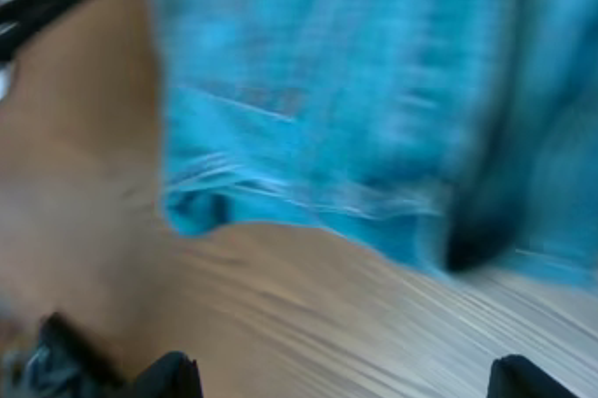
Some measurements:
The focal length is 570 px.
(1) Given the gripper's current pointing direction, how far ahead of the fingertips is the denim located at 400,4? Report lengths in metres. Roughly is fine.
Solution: 0.20
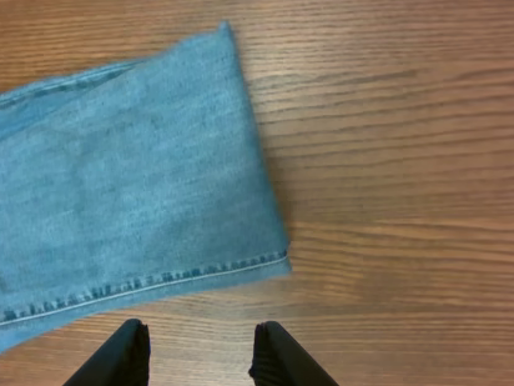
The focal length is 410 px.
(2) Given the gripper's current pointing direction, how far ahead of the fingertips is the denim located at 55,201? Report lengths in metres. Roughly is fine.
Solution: 0.24
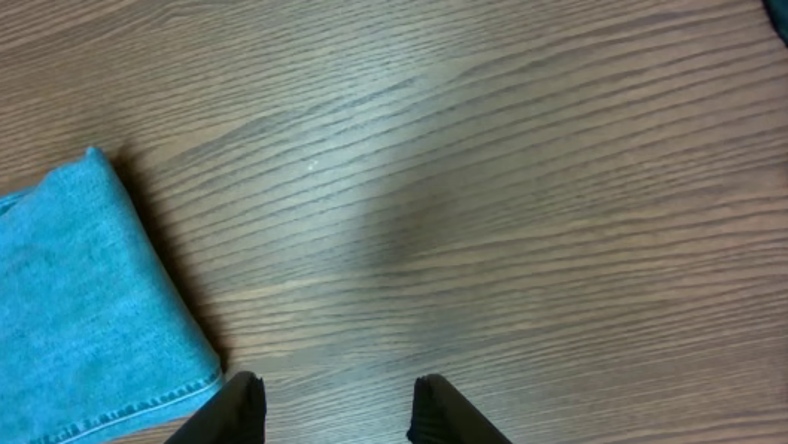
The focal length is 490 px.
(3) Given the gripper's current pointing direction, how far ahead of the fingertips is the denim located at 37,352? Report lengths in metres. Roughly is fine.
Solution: 0.21
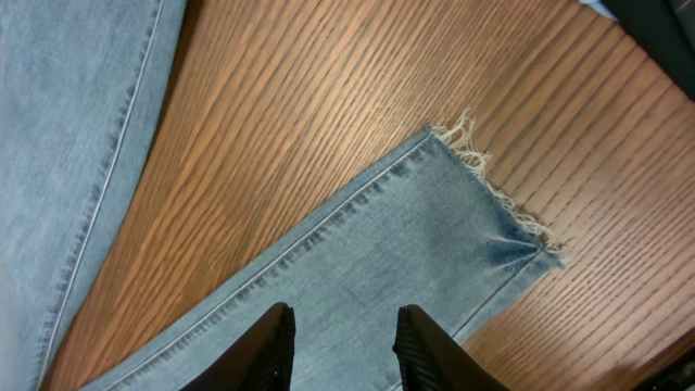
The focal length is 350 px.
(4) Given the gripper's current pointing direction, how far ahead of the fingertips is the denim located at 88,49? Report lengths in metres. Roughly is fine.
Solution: 0.22
